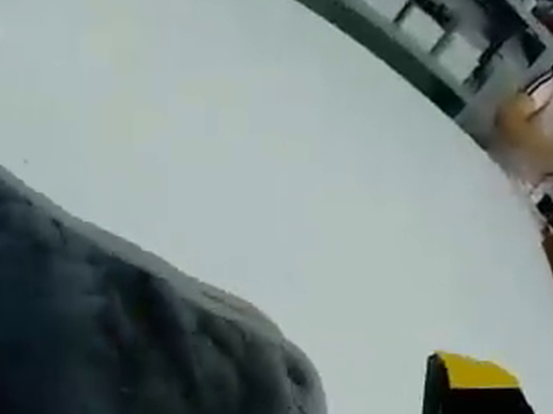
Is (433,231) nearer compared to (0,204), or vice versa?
(0,204)

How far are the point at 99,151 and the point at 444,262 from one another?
33.8 cm

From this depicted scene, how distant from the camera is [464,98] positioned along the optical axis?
6.194 ft

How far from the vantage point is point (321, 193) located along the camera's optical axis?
12.42 inches

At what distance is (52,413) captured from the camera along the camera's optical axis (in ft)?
0.353

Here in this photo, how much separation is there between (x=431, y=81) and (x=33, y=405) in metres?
2.565

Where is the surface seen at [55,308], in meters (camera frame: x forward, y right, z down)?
(0.131, -0.084, 0.042)

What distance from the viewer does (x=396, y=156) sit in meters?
0.466

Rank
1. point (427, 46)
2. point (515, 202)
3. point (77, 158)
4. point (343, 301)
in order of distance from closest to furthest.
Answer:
point (77, 158), point (343, 301), point (515, 202), point (427, 46)

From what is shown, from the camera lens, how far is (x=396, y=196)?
0.397 metres

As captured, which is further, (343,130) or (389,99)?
(389,99)

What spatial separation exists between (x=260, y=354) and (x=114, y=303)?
0.073m

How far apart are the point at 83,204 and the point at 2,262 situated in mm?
62

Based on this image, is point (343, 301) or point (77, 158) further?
point (343, 301)

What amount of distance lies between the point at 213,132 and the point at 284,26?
35.6 centimetres

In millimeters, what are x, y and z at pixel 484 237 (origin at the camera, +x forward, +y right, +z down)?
(506, 305, 47)

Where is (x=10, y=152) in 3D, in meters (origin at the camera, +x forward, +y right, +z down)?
(0.170, -0.140, -0.028)

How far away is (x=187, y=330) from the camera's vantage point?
0.159m

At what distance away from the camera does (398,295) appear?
11.64 inches

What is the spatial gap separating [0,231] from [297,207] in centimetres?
20.1

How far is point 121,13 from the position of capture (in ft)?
1.047

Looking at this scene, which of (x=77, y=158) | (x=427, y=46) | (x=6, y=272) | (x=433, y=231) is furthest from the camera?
(x=427, y=46)

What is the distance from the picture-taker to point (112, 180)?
0.203 metres
